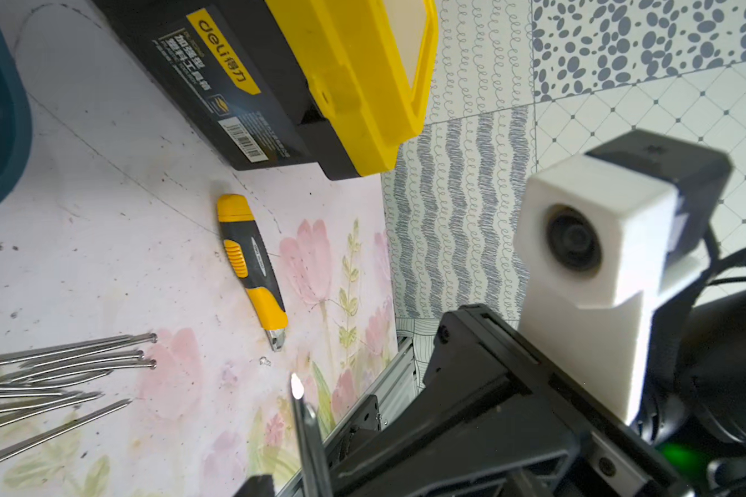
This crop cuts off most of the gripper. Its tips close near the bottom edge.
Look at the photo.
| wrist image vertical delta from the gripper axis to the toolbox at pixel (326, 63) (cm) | up by 9.7 |
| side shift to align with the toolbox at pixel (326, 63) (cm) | left by 3.7 |
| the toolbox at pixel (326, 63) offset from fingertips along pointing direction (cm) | 19.0 |
